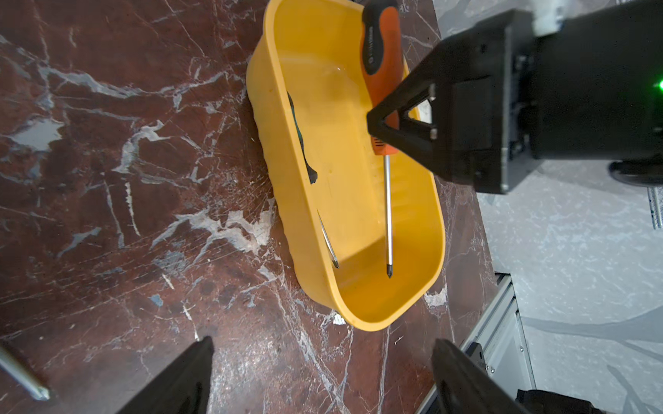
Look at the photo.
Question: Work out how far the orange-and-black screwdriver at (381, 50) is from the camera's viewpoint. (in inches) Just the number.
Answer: 7.1

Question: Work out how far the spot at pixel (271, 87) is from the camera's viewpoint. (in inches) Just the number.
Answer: 6.9

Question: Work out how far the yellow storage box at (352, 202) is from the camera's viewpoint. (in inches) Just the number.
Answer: 11.2

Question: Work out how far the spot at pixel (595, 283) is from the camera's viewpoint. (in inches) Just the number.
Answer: 18.8

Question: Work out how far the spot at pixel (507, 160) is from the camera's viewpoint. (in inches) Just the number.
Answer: 4.3

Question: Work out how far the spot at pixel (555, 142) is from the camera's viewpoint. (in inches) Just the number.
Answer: 4.6

